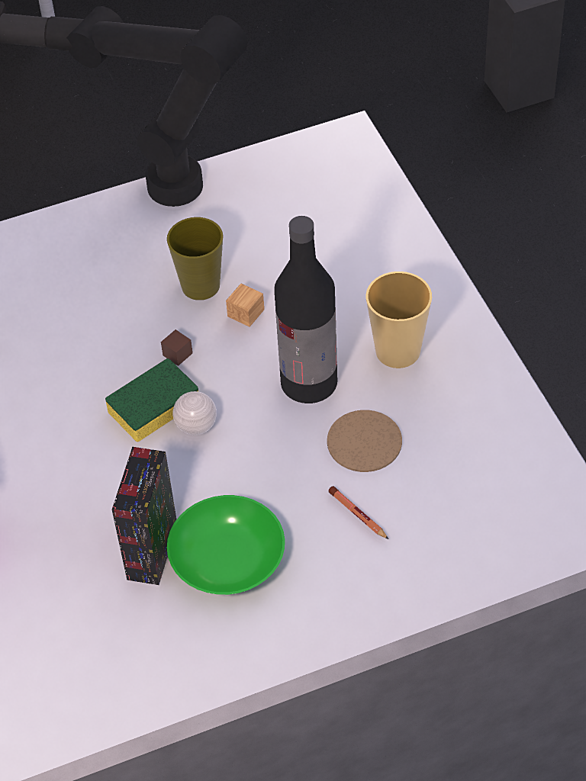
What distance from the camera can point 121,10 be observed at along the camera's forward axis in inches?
146.96

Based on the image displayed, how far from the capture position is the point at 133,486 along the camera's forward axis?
6.573 feet

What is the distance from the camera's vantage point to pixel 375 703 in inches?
71.99

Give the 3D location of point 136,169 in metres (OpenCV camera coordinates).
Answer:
(-0.311, -0.441, 3.428)

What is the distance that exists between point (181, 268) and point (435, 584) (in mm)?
571

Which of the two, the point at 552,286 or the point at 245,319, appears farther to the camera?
the point at 552,286

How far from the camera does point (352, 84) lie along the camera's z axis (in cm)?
355.9

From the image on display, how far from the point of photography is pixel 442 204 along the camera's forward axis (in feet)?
10.95

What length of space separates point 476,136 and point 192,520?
155.8 centimetres

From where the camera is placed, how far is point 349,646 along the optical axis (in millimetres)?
2039

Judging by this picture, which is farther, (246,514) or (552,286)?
(552,286)

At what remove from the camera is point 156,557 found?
2067 mm

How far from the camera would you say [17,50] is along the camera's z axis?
3.66m

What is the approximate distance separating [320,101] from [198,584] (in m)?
1.68

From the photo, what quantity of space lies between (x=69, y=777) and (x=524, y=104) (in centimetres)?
214.1

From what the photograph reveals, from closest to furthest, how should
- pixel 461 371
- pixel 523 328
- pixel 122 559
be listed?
pixel 122 559, pixel 461 371, pixel 523 328

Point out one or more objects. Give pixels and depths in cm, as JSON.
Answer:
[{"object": "sponge", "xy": [149, 399], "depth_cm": 224.1}, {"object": "ball", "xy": [194, 412], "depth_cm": 219.9}]

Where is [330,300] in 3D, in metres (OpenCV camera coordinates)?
(0.047, -0.111, 2.132)
